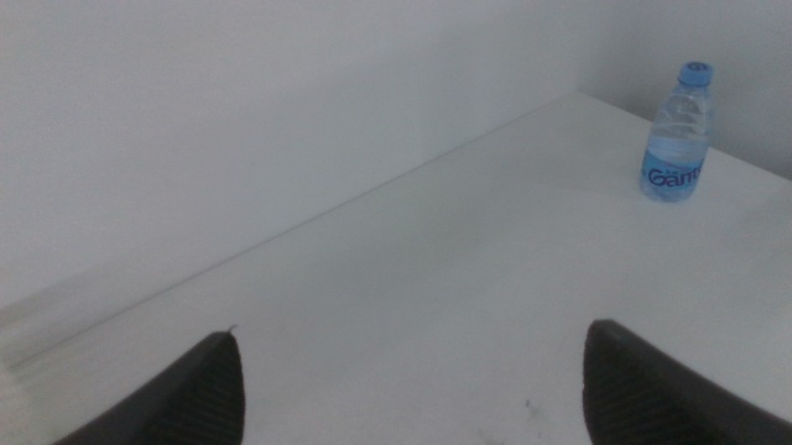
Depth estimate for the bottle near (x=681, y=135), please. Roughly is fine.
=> Maybe 62 cm.
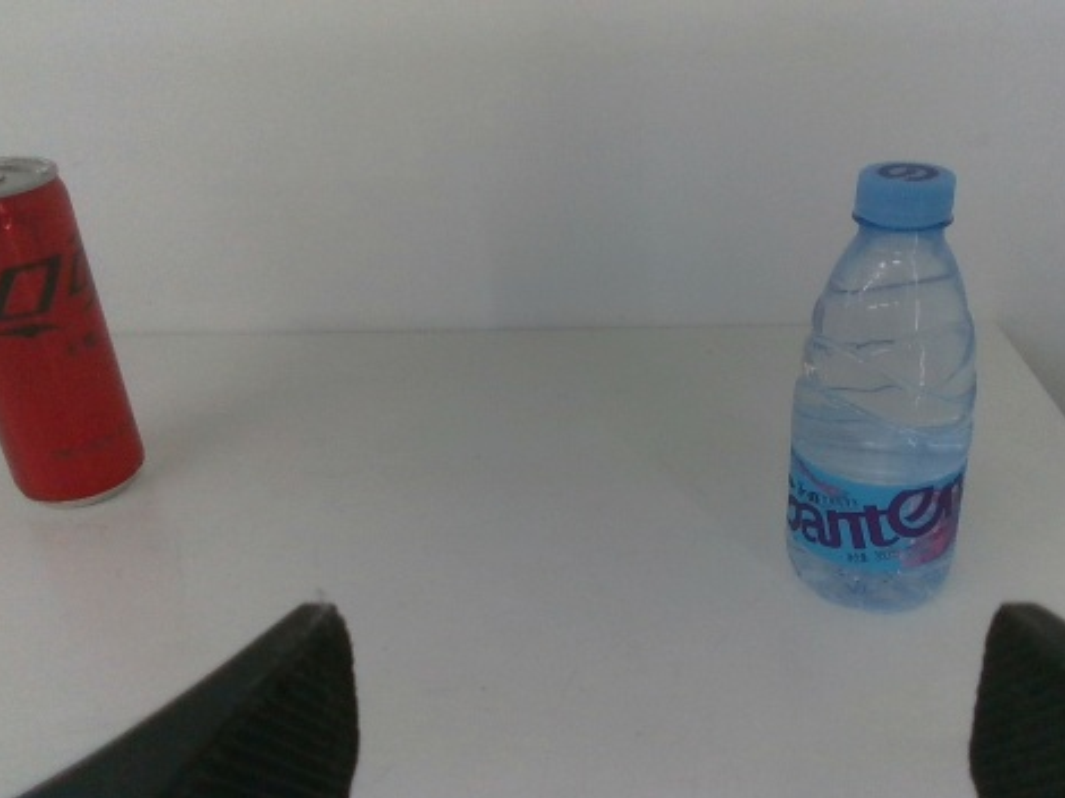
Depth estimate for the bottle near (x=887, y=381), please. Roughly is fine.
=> Maybe 36 cm.
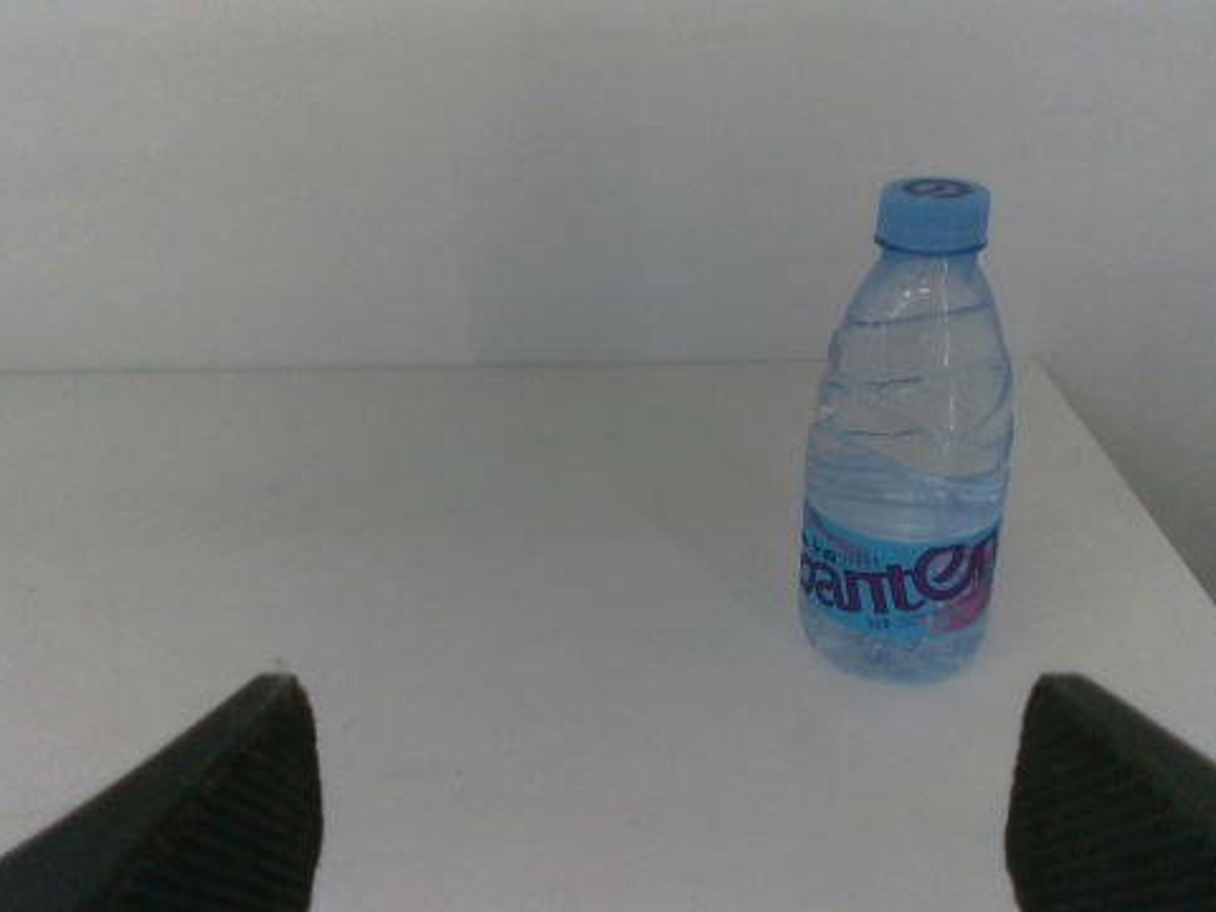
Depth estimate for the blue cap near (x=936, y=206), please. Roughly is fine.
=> Maybe 33 cm.
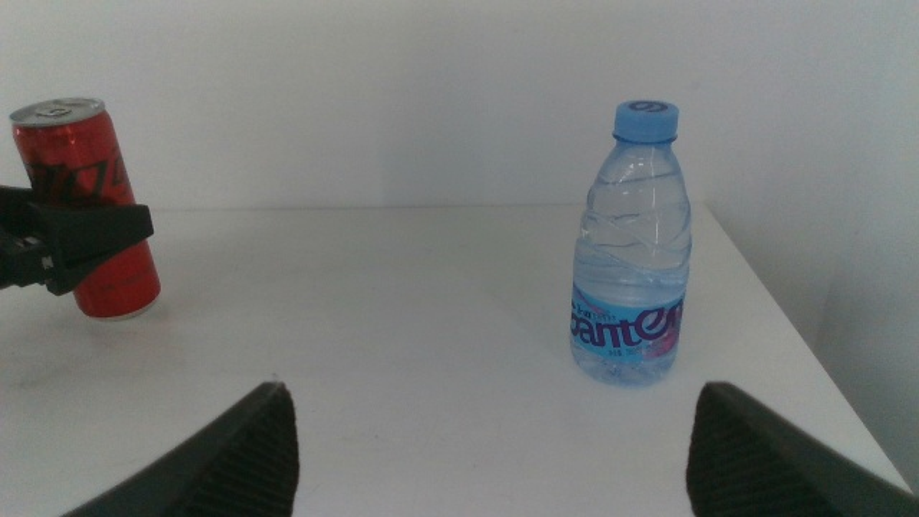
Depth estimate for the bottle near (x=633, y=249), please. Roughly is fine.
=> Maybe 36 cm.
